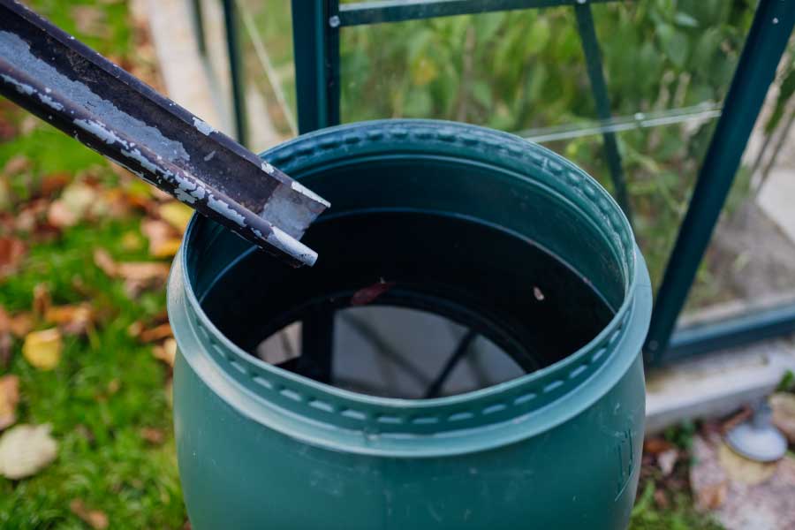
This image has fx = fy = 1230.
| estimated depth of the barrel rim (meters) | 1.10 |
| 3D distance between the barrel rim located at (434, 413) and point (480, 161) (meters) | 0.39 |
| point (297, 196) depth value (meters) | 1.30 |
| viewer distance to point (248, 310) (meters) | 1.47 |
| point (382, 370) depth (meters) | 1.53 |
| depth of point (480, 161) (meters) | 1.40 |
